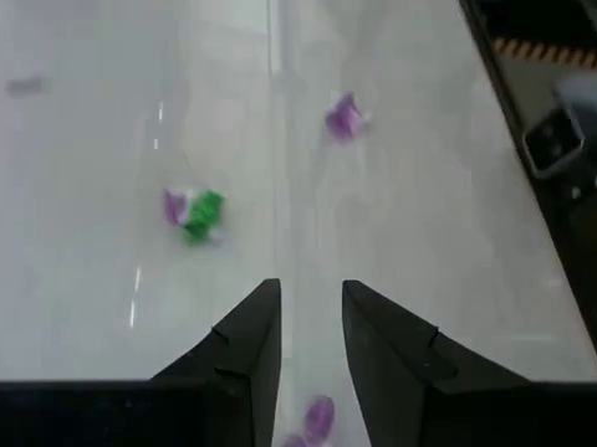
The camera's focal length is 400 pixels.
[INFO] the tiny purple trinket located at <345, 119> left/right of gripper: right
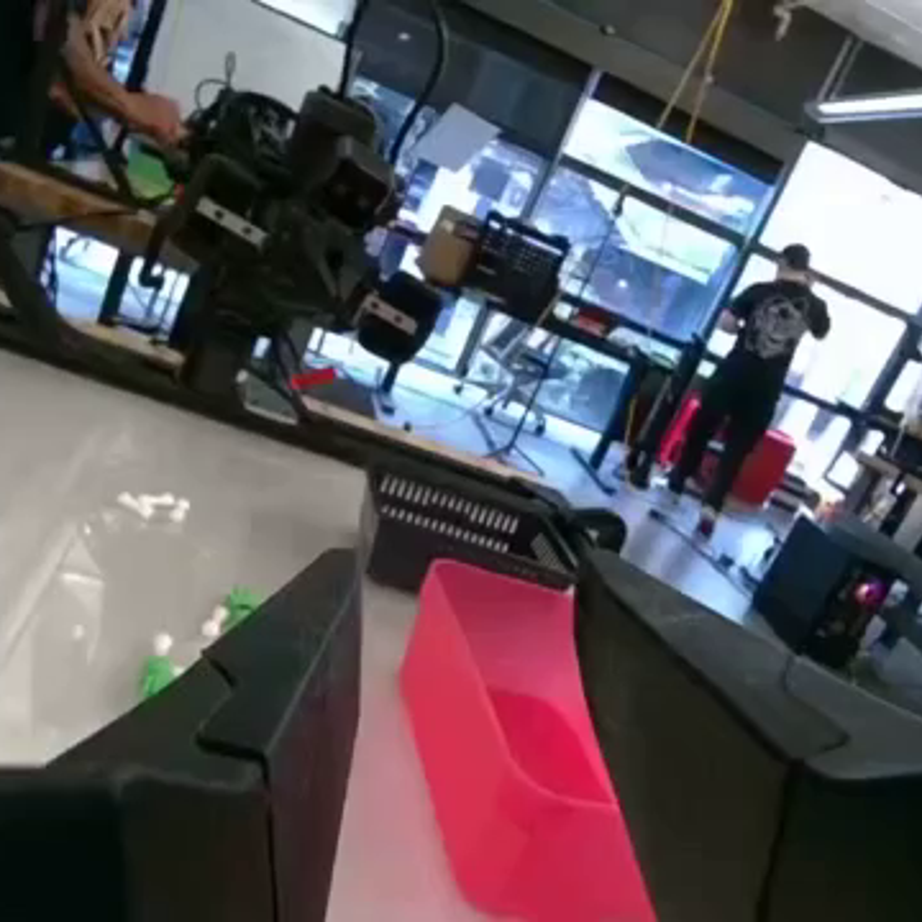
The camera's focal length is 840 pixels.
[INFO] the pink bin located at <544, 861> left/right of gripper: right
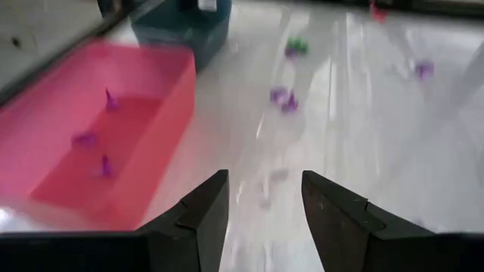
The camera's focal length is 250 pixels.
[INFO] the pink bin located at <51, 167> left/right of gripper: left
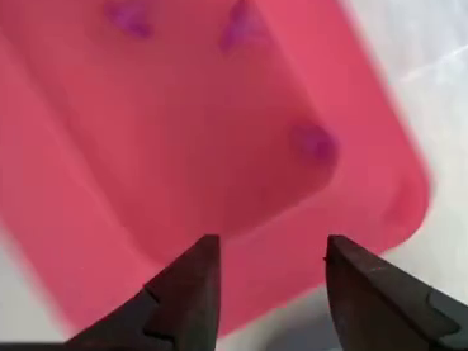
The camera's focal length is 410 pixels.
[INFO] the pink bin located at <154, 102> left/right of gripper: left
